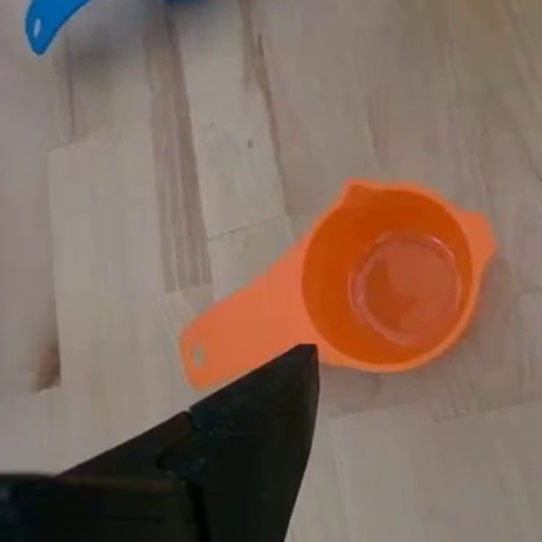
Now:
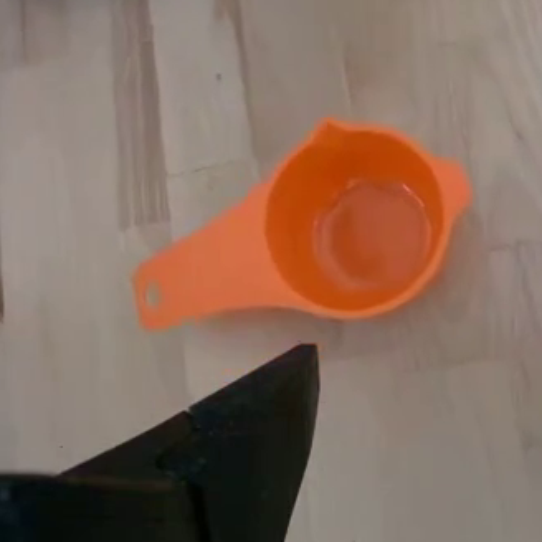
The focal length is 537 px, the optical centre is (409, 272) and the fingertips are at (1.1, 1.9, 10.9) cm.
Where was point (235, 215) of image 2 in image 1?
[273, 276]
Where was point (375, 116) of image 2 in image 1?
[400, 170]
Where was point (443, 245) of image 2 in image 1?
[474, 293]
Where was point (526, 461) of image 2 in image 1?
out of view
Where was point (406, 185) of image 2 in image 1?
[434, 237]
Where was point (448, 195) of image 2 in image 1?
[475, 246]
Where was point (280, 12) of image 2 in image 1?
[305, 77]
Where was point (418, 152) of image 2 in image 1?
[444, 206]
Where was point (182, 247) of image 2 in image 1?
[224, 306]
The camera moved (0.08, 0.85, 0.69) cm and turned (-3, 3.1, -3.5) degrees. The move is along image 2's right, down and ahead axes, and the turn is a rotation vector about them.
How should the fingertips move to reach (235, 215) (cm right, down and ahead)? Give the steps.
In image 1: (273, 276)
Lens distortion: small
With the camera's turn undone = (273, 276) rotated by (3, -3.1, 3.5) degrees = (242, 238)
Parallax in y = 238 - 215 = 23 px
Pixels from centre = 238 - 272 = -34 px
Depth = (focal length * move down - pixels from centre * move ahead) / parallax = (537 * 0.85 - (-34) * 0.69) / 23 = (456.45 - (-23.46)) / 23 = 479.91 / 23 = 20.9 cm
Right of the camera = (x - centre x) * depth / focal length = (235 - 409) * 20.9 / 537 = -6.8 cm
Down from the camera = (y - centre y) * depth / focal length = (215 - 272) * 20.9 / 537 = -2.2 cm
From the fingertips = (right, down, depth) - fingertips = (-6.8, -2.2, 20.9) - (1.1, 1.9, 10.9) = (-7.9, -4.1, 10.0) cm
Between the fingers? no
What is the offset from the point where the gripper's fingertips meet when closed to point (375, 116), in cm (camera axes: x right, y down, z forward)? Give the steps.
In image 1: (400, 170)
Lens distortion: small
With the camera's turn undone = (400, 170) rotated by (3, -3.1, 3.5) degrees = (378, 139)
Parallax in y = 139 - 116 = 23 px
Pixels from centre = 139 - 272 = -133 px
Depth = (focal length * move down - pixels from centre * move ahead) / parallax = (537 * 0.85 - (-133) * 0.69) / 23 = (456.45 - (-91.77)) / 23 = 548.22 / 23 = 23.8 cm
Right of the camera = (x - centre x) * depth / focal length = (375 - 409) * 23.8 / 537 = -1.5 cm
Down from the camera = (y - centre y) * depth / focal length = (116 - 272) * 23.8 / 537 = -6.9 cm
From the fingertips = (right, down, depth) - fingertips = (-1.5, -6.9, 23.8) - (1.1, 1.9, 10.9) = (-2.6, -8.8, 12.9) cm
Between the fingers? no
